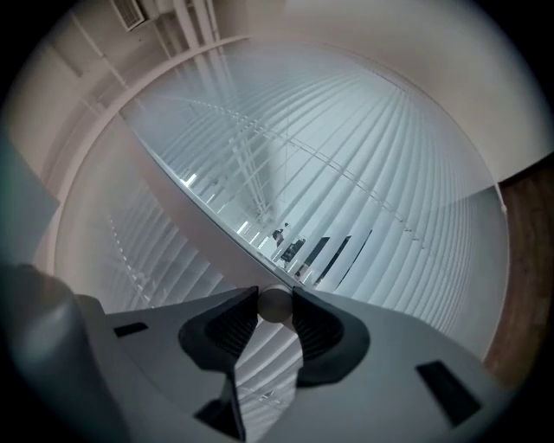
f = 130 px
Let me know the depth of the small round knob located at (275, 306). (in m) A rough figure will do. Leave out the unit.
0.10
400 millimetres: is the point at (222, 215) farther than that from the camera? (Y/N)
N
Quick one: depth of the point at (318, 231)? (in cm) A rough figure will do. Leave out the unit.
14
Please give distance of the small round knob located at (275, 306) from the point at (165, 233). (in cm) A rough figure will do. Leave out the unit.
18
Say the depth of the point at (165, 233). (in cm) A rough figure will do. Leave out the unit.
15
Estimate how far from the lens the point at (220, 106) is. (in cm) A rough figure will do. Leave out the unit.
19
